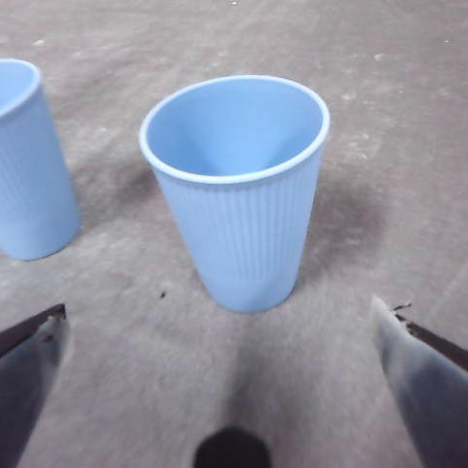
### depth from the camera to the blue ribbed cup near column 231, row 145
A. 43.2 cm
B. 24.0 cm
B

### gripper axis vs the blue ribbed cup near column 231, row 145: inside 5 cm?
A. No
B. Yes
B

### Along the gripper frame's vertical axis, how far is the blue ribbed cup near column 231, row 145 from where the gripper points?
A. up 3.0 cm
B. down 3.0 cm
A

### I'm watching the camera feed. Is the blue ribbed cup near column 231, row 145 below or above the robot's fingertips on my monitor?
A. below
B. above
B

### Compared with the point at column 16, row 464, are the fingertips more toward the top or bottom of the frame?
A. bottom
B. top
B

